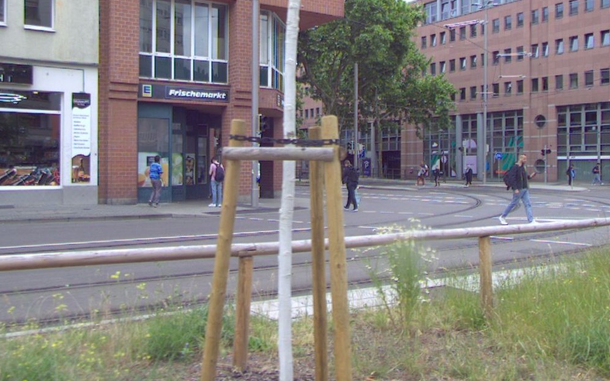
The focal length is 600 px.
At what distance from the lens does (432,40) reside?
68614 mm

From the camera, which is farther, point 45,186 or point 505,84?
point 505,84

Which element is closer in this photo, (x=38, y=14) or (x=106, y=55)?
(x=106, y=55)

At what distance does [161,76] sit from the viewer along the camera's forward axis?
20969mm

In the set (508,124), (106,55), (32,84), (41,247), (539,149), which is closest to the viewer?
(41,247)

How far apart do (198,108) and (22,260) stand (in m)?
17.1

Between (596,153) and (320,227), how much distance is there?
2268 inches

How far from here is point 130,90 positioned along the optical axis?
1999cm

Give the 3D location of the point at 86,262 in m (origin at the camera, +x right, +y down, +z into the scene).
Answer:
(-3.15, 1.00, 8.47)

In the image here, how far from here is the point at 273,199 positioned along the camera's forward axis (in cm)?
305

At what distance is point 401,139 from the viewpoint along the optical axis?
7323 centimetres

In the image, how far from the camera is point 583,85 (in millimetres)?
54818

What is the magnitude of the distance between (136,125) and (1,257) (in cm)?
1599

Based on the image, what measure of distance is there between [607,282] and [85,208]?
46.6 feet

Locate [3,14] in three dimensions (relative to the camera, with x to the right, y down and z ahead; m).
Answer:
(-9.19, -5.13, 17.41)

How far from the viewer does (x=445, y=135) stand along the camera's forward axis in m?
68.0

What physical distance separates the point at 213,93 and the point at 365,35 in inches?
865

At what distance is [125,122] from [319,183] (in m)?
18.4

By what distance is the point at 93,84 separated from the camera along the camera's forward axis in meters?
19.3

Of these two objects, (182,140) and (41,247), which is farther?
(182,140)

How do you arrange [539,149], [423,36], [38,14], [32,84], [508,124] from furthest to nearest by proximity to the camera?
[423,36]
[508,124]
[539,149]
[38,14]
[32,84]

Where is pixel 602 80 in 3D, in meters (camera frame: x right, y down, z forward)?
(25.21, -9.08, 53.36)

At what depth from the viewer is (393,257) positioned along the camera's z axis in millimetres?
4971
